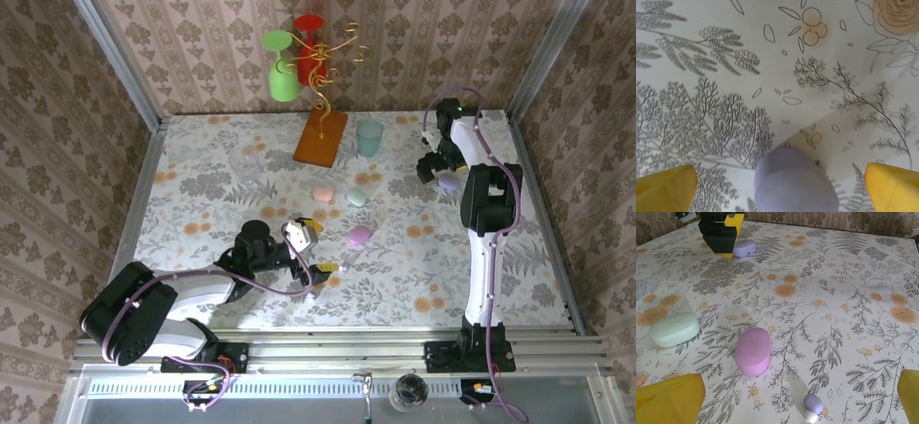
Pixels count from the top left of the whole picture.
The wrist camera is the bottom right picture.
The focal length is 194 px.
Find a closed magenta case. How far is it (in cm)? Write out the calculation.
Location: (754, 350)
Edges: (752, 327), (752, 375)
Apparent size = 375 - 327 = 48 px
Physical size ≈ 5.9 cm
Distance = focal length × physical size / apparent size = 194 × 5.9 / 48 = 23.8 cm
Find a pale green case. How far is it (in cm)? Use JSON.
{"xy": [673, 329], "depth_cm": 25.0}
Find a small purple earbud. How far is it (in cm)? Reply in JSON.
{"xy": [813, 402], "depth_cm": 19.1}
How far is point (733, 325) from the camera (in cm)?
29.0
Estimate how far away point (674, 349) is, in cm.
25.7
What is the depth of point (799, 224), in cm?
67.6
